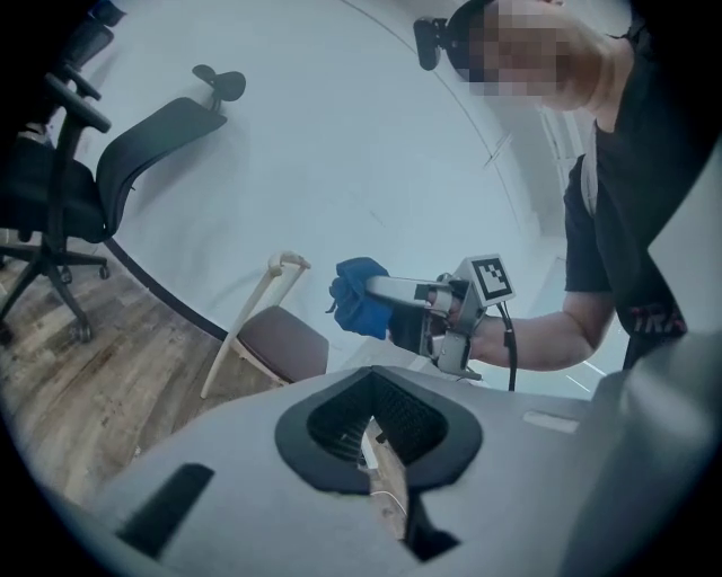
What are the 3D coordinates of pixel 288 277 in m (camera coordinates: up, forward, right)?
(0.051, 0.800, -0.382)

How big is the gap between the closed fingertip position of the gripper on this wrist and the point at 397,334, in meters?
0.130

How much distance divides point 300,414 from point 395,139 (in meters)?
1.103

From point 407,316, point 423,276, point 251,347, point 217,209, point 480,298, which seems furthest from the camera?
point 423,276

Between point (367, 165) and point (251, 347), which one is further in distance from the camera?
point (367, 165)

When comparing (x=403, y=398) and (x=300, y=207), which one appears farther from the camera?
(x=300, y=207)

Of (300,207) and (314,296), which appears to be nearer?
(300,207)

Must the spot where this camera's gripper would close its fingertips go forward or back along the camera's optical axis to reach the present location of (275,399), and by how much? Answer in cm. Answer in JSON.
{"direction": "back", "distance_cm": 4.2}

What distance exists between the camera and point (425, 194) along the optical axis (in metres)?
0.892

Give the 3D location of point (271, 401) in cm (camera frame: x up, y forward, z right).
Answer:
(-5.4, 6.5, -4.4)

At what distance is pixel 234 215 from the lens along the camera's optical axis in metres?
0.634

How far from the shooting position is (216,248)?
2.128 feet

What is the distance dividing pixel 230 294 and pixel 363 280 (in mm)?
871

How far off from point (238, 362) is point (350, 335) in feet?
2.212

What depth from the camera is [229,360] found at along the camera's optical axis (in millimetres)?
734

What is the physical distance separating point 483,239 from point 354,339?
122.0 cm

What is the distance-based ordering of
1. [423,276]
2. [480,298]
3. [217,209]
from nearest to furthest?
[480,298]
[217,209]
[423,276]

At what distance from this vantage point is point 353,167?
28.77 inches

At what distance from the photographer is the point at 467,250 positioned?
3.679 ft

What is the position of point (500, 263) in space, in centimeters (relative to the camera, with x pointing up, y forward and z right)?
(3.3, 18.9, 17.8)

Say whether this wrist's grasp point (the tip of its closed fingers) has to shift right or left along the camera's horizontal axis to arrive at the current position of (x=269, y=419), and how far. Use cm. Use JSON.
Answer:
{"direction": "left", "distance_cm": 4.7}

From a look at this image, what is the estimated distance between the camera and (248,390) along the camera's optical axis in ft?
2.225

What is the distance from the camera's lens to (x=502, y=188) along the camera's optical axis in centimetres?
107.6

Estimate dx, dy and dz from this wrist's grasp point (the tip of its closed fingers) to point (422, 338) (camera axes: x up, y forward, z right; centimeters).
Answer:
(-1.4, 10.3, 6.8)

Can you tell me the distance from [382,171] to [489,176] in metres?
0.922

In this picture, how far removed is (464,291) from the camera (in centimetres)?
18.7

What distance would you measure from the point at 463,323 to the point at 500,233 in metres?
1.535
